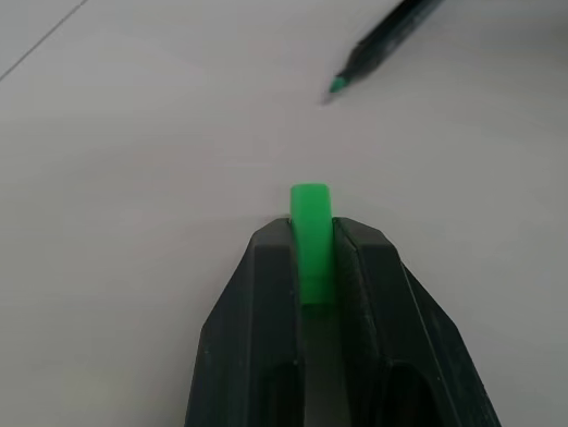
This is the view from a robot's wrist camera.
> How far apart, point to point, are the spot at pixel (65, 9) and the spot at pixel (447, 337)?
(A) 5.4cm
(B) 14.0cm
(C) 22.5cm
(D) 8.7cm
C
> How far off is the spot at pixel (447, 337) from whoever took this picture?
(A) 13.3cm
(B) 55.4cm
(C) 27.1cm
(D) 6.5cm
D
> What's the camera depth reading for the spot at pixel (234, 294)?
(A) 4.5cm
(B) 7.1cm
(C) 11.0cm
B
> Okay, the spot at pixel (426, 11) versus the spot at pixel (65, 9): which one's closer to the camera?
(A) the spot at pixel (65, 9)
(B) the spot at pixel (426, 11)
B
> How distant is the spot at pixel (426, 11) from the spot at pixel (255, 300)?
(A) 25.9cm
(B) 4.9cm
(C) 8.5cm
(D) 14.8cm
D
